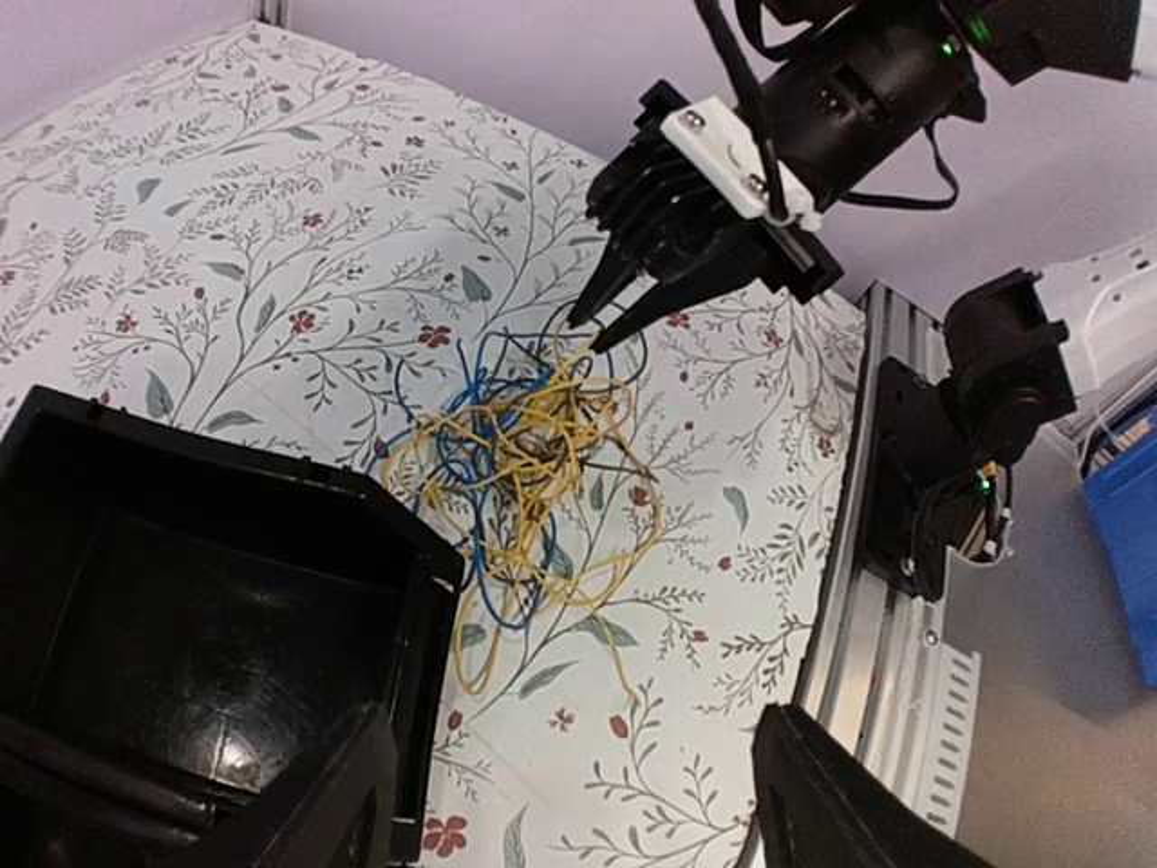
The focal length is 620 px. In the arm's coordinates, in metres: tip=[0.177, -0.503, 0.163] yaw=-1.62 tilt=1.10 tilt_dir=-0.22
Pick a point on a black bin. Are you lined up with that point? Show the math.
Black bin: pixel (183, 599)
Going straight down, the gripper lands at: (455, 778)
Error right in the image ≈ -0.122 m
Error up in the image ≈ 0.054 m
Image right, in the arm's axes = (cos(yaw), sin(yaw)) = (cos(-1.62), sin(-1.62)) = (-0.049, -0.999)
Image up, in the arm's axes = (-sin(yaw), cos(yaw)) = (0.999, -0.049)
Move = error right * image right + error up * image up = -0.122 * (-0.049, -0.999) + 0.054 * (0.999, -0.049) = (0.060, 0.119) m
New position = tip + move = (0.177, -0.503) + (0.060, 0.119) = (0.237, -0.384) m
Length of the move = sqrt(0.060^2 + 0.119^2) = 0.133 m
Lined up (within 0.02 m)? 0.133 >= 0.02, so no
